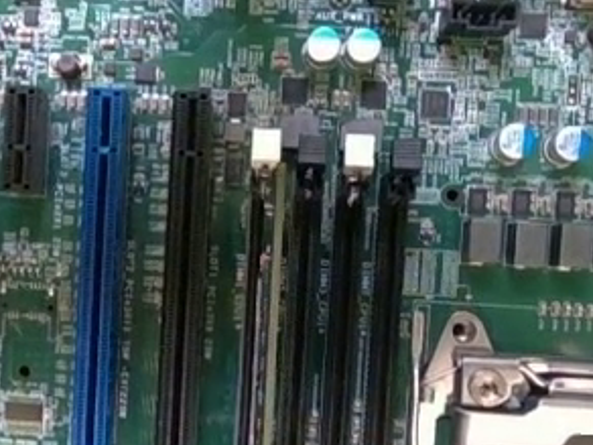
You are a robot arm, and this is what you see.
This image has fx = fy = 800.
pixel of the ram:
<262, 352>
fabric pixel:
Fabric not found.
